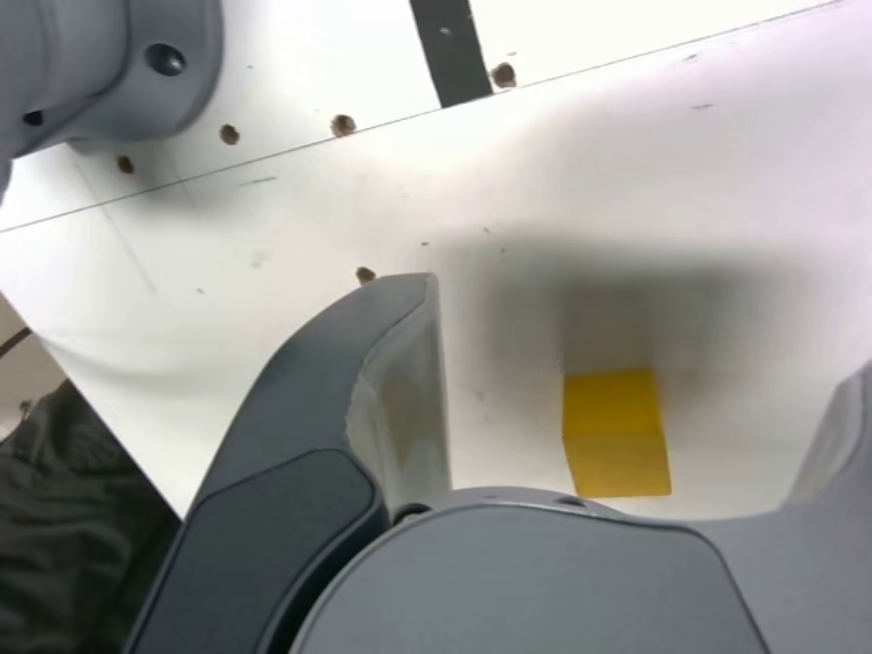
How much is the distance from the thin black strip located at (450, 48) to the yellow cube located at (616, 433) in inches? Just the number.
6.4
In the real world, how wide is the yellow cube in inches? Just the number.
1.6
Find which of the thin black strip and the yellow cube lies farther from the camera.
yellow cube
